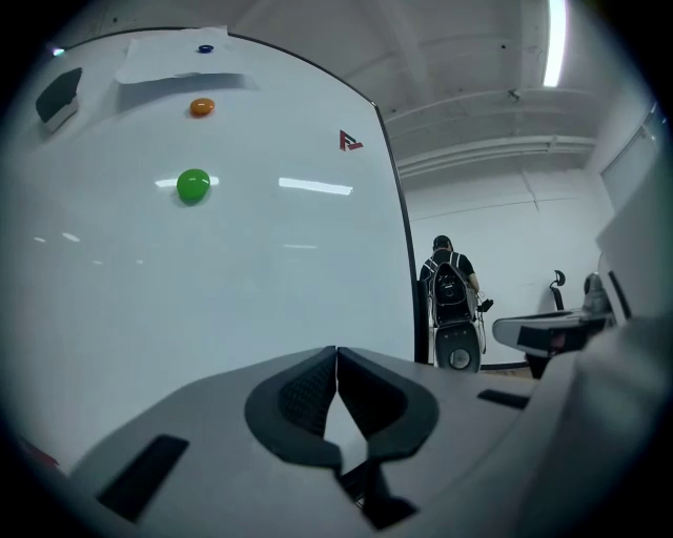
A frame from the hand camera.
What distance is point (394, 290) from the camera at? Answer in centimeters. It's 25.4 centimeters away.
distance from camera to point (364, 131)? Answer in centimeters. I'd estimate 28.9 centimeters.
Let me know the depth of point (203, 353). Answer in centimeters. 9.4 centimeters, roughly.
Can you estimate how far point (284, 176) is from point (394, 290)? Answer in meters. Best guess: 0.230 meters.
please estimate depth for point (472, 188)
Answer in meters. The camera is 1.856 meters from point (472, 188).
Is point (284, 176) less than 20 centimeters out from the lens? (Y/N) Y
